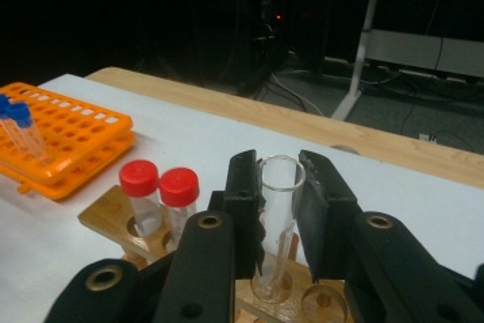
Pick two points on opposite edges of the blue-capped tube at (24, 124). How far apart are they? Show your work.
Physical span ≈ 6.3 cm
Edges: (14, 104), (44, 163)
Span in the image = sqrt((44 - 14)^2 + (163 - 104)^2) = 66 px
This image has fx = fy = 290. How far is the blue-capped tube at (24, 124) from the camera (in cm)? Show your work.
Distance from the camera = focal length * physical span / span in the image = 290 * 6.3 / 66 = 27.7 cm
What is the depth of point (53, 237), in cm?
28.8
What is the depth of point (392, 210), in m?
0.301
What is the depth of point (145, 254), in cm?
17.9
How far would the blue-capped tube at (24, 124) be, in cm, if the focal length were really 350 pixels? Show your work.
Distance from the camera = focal length * physical span / span in the image = 350 * 6.3 / 66 = 33.4 cm
